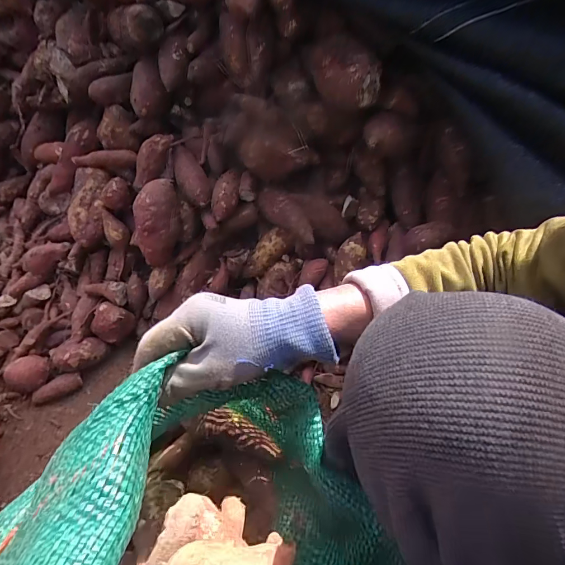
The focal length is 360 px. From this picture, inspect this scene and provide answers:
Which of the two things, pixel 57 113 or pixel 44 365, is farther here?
pixel 57 113

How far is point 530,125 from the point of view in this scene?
1.300ft

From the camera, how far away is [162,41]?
556 millimetres

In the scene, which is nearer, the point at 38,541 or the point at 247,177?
the point at 38,541

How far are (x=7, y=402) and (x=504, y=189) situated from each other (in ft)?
2.62

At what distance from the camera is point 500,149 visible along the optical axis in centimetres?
41.8

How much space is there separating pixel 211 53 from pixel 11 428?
26.41 inches

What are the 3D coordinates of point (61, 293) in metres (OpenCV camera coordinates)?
(-0.399, 0.021, 0.653)

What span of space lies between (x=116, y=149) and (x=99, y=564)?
61.1 cm

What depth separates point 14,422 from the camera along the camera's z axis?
57.7cm

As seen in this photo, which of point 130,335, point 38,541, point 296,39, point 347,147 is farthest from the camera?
point 130,335

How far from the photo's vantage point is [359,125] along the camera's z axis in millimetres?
537

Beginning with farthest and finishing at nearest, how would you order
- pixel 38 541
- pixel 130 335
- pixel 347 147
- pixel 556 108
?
1. pixel 130 335
2. pixel 347 147
3. pixel 556 108
4. pixel 38 541

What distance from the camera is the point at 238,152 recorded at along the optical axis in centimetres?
62.6

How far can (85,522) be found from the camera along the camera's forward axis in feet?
0.61

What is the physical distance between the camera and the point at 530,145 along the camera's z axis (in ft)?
1.32

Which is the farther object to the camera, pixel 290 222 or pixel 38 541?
pixel 290 222

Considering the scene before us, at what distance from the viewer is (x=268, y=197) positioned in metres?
0.61

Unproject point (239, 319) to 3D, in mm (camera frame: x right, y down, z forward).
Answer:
(-31, 27, 260)

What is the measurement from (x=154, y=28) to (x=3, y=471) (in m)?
0.70

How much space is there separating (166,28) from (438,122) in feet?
1.43

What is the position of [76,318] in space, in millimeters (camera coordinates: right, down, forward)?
(-353, 61, 620)

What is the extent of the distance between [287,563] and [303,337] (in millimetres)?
149
